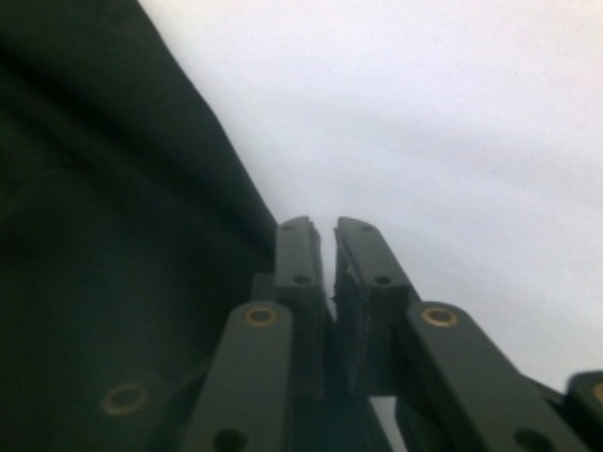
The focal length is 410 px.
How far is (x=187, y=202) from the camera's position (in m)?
0.15

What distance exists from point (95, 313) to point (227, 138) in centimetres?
7.9

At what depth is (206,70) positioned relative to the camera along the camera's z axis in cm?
17.7

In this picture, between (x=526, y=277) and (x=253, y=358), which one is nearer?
(x=253, y=358)

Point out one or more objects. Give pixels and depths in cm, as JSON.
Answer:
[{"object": "black garment", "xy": [61, 234], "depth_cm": 14.4}]

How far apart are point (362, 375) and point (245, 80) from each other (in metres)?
0.14

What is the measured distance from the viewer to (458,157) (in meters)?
0.15

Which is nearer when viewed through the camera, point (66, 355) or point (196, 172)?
point (66, 355)

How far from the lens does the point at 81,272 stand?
13.7cm

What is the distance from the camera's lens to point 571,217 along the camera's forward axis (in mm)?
143

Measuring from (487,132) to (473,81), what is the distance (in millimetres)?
26

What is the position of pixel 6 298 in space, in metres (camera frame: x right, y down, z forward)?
(-0.095, 0.023, 0.128)

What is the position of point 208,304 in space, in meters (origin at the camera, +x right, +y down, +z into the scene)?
(-0.031, 0.026, 0.133)

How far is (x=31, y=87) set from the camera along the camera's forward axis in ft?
0.56

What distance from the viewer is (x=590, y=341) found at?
12.4 cm

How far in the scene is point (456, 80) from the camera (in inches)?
6.71

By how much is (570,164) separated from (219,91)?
0.14 m

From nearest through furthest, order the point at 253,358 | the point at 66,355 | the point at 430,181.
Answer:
the point at 253,358
the point at 66,355
the point at 430,181
